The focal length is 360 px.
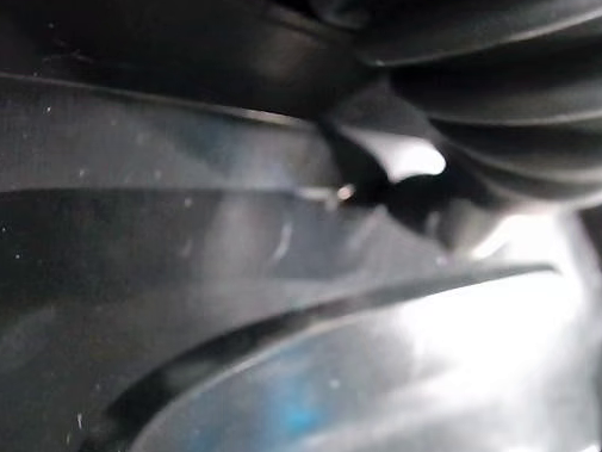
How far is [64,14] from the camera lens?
10.5 cm

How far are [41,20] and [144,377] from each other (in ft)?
0.37

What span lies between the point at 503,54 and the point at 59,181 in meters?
0.13

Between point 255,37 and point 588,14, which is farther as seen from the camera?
point 255,37

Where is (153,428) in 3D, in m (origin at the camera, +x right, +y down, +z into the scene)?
(-0.043, 0.060, 0.104)

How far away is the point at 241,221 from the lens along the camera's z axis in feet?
0.44

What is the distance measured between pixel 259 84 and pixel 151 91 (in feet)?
0.14

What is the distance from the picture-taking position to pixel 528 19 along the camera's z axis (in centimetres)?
5.8

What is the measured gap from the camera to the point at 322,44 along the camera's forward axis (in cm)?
11.0

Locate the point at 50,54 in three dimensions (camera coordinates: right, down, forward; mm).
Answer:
(-79, -54, 113)

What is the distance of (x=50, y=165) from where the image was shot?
0.392 ft

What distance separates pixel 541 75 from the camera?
0.07 meters

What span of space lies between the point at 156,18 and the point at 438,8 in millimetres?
101

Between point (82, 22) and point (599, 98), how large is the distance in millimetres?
134

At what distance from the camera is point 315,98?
5.42 inches

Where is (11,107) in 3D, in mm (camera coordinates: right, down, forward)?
(-95, -39, 116)

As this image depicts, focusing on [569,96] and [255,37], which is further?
[255,37]

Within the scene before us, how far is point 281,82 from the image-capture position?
0.13 m

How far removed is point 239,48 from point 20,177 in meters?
0.08

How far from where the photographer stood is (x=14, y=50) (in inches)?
4.26
